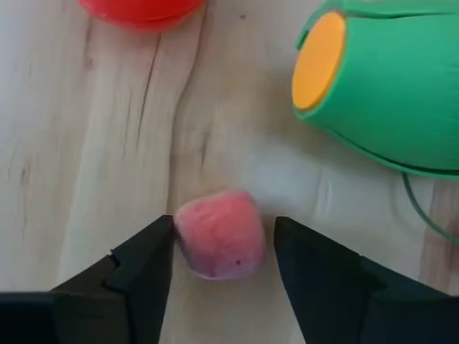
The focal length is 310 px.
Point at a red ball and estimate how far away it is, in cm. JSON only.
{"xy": [218, 224], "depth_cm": 10.1}
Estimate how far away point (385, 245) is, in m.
0.117
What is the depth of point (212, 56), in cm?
11.6
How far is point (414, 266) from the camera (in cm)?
11.7
